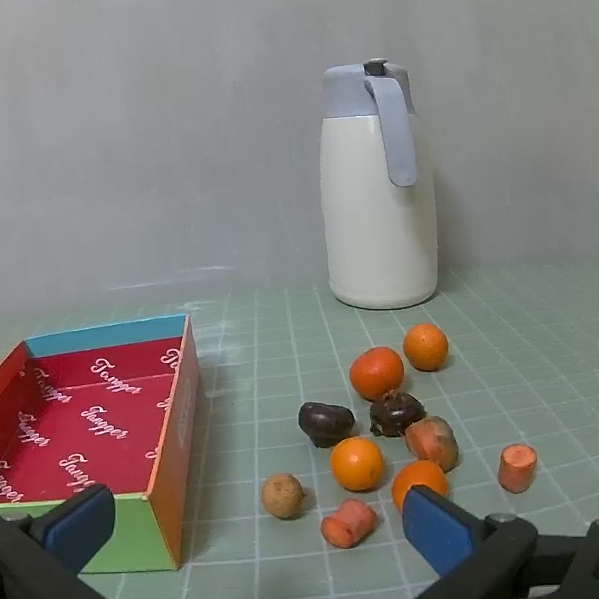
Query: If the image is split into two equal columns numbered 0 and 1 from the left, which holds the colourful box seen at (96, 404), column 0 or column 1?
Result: Column 0
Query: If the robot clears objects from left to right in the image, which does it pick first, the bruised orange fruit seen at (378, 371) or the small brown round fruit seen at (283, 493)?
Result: The small brown round fruit
